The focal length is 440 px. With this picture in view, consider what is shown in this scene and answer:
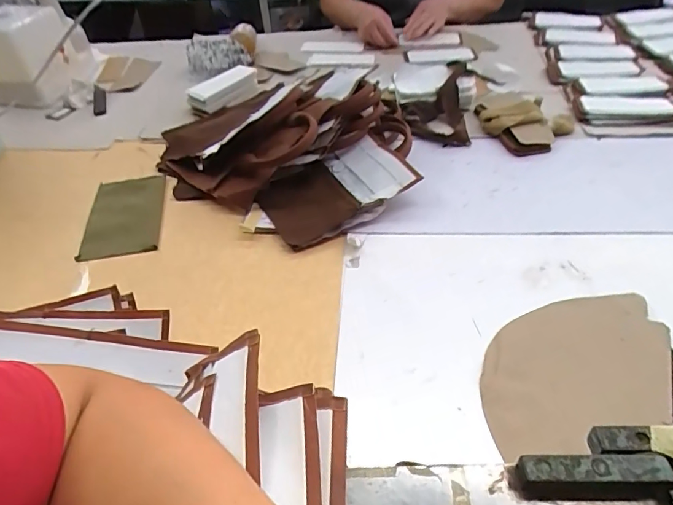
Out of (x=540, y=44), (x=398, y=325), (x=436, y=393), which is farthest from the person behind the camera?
(x=540, y=44)

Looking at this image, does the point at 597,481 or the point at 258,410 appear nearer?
the point at 597,481

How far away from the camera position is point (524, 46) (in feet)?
3.03

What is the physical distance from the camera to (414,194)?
631 mm

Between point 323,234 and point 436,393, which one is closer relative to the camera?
point 436,393

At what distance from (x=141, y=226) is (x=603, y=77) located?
861mm

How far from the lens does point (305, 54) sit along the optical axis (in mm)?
1001

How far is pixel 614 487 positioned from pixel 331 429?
0.16m

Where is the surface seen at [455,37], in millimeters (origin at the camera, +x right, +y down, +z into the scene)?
(279, -506, 1031)

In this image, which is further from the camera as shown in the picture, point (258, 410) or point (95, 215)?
point (95, 215)

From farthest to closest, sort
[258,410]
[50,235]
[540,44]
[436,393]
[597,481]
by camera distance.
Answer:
[540,44], [50,235], [436,393], [258,410], [597,481]

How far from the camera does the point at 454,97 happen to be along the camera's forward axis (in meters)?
0.77

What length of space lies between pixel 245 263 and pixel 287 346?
0.15m

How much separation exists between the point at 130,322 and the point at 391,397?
10.83 inches

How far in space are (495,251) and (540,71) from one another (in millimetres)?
496

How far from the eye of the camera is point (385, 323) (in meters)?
0.49

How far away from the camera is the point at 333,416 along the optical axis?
28.7 cm

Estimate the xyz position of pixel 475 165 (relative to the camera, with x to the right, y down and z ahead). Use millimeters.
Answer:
(218, -136, 689)

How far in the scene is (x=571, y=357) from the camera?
443 millimetres

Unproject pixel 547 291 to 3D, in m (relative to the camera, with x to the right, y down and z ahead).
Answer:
(0.247, 0.046, 0.515)

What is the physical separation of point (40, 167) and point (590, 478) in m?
0.88

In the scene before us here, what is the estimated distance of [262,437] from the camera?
0.28m

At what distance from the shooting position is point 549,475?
0.24 m
